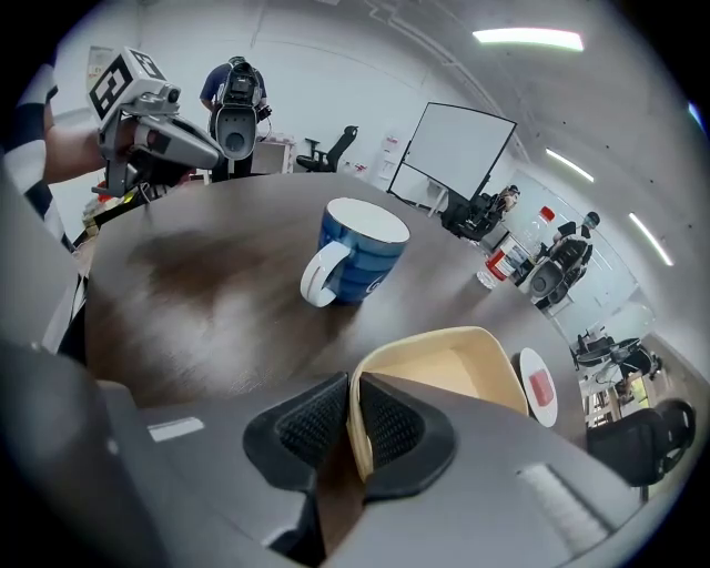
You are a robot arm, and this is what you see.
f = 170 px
The distance from the camera to the spot at (337, 193) is 428 millimeters.
When the spot at (356, 233) and the spot at (489, 185) are compared by distance to the camera, the closer is the spot at (356, 233).
Comparing how far the spot at (465, 286) and the spot at (347, 211) are from the camera, the nearer is the spot at (347, 211).
